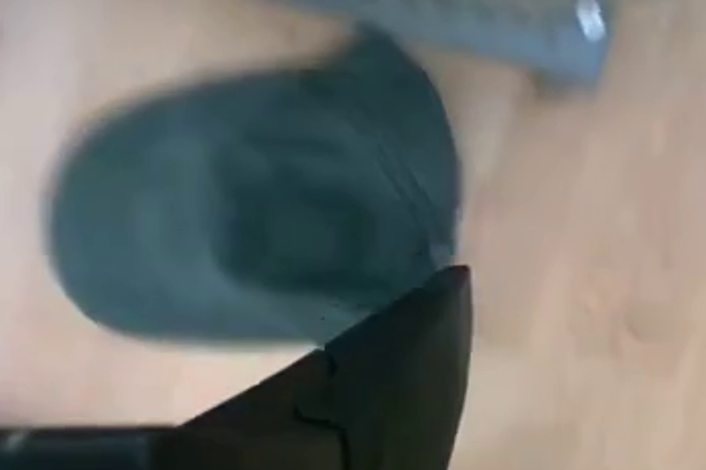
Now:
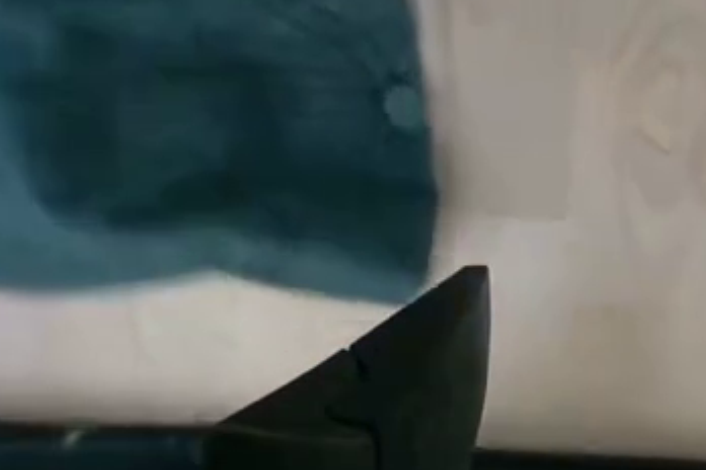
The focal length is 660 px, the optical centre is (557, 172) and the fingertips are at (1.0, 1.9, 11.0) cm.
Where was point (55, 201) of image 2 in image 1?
[230, 266]
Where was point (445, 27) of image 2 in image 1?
[478, 211]
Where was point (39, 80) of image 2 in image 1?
[244, 189]
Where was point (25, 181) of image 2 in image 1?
[213, 249]
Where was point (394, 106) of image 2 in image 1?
[434, 252]
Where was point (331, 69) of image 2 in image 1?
[403, 222]
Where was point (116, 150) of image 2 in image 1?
[269, 243]
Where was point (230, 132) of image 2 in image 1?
[335, 248]
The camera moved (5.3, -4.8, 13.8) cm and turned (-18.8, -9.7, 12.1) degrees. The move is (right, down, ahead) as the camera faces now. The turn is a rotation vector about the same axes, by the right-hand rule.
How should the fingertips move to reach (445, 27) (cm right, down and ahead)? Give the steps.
In image 1: (478, 211)
Lens distortion: small
Without the rotation = (478, 211) rotated by (18.8, 9.7, -12.1) degrees = (576, -4)
Parallax in x = 576 - 445 = 131 px
Pixels from centre = 576 - 557 = 19 px
Depth = (focal length * move right - pixels from centre * move ahead) / parallax = (660 * 5.3 - 19 * 13.8) / 131 = (3498 - 262.2) / 131 = 3235.8 / 131 = 24.7 cm
Right of the camera = (x - centre x) * depth / focal length = (445 - 557) * 24.7 / 660 = -4.2 cm
Down from the camera = (y - centre y) * depth / focal length = (27 - 172) * 24.7 / 660 = -5.4 cm
From the fingertips = (right, down, depth) - fingertips = (-4.2, -5.4, 24.7) - (1.0, 1.9, 11.0) = (-5.2, -7.3, 13.7) cm
Would the fingertips close on that exact spot? no
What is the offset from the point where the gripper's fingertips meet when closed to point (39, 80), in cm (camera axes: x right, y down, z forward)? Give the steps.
In image 1: (244, 189)
Lens distortion: small
Without the rotation = (244, 189) rotated by (18.8, 9.7, -12.1) degrees = (352, 27)
Parallax in x = 352 - 39 = 313 px
Pixels from centre = 352 - 557 = -205 px
Depth = (focal length * move right - pixels from centre * move ahead) / parallax = (660 * 5.3 - (-205) * 13.8) / 313 = (3498 - (-2829)) / 313 = 6327 / 313 = 20.2 cm
Right of the camera: about -16.1 cm
Down from the camera: about -2.9 cm
From the fingertips = (right, down, depth) - fingertips = (-16.1, -2.9, 20.2) - (1.0, 1.9, 11.0) = (-17.1, -4.8, 9.2) cm
Would the fingertips close on that exact spot? no
